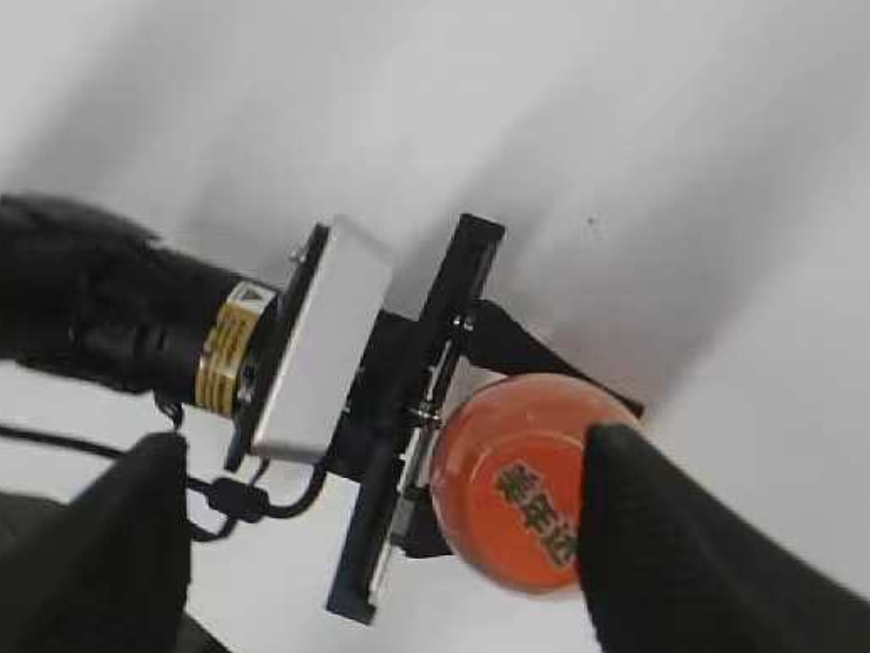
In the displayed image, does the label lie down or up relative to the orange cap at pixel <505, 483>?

Up

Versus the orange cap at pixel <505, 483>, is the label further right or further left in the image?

Left

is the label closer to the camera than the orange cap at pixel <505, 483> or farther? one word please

Farther

